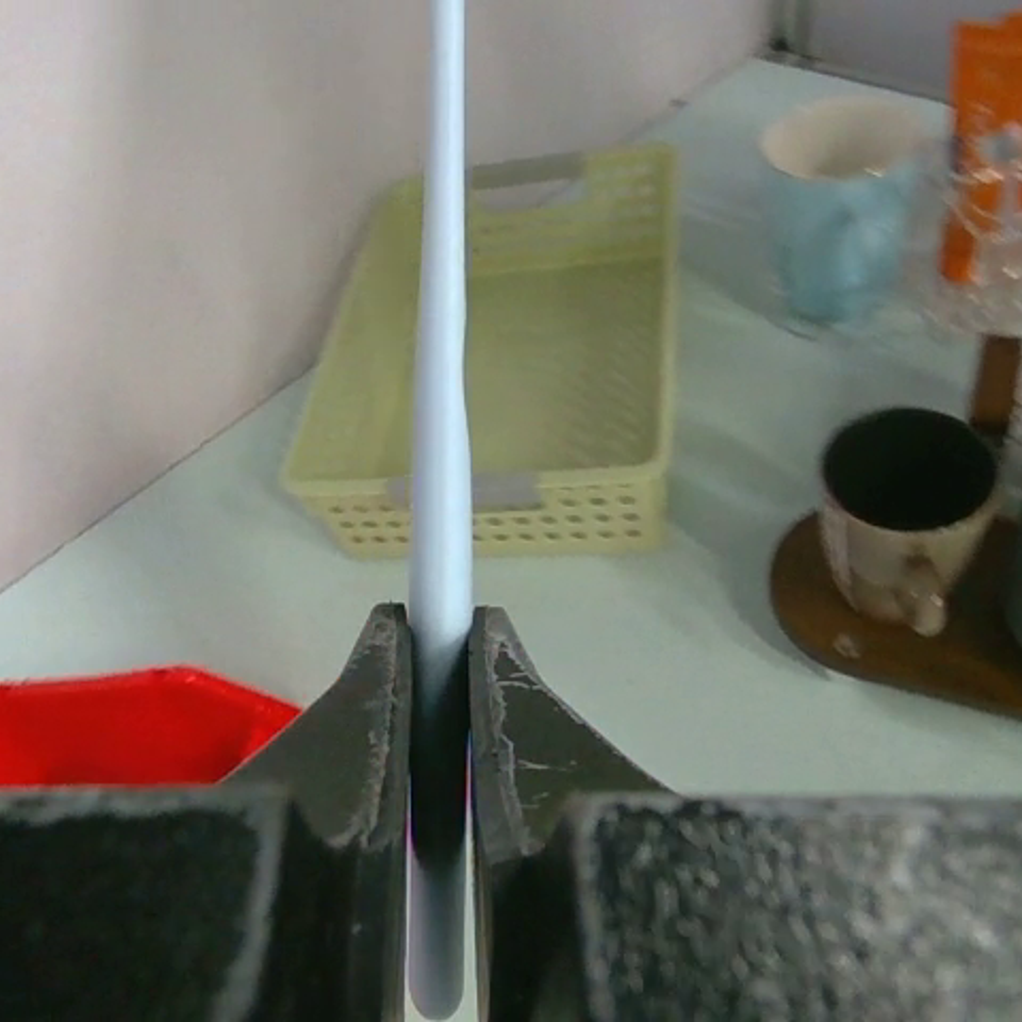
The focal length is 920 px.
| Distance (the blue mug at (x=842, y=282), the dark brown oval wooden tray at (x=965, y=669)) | 9.7 in |
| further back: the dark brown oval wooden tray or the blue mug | The blue mug |
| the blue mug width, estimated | 3.1 in |
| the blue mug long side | 5.0 in |
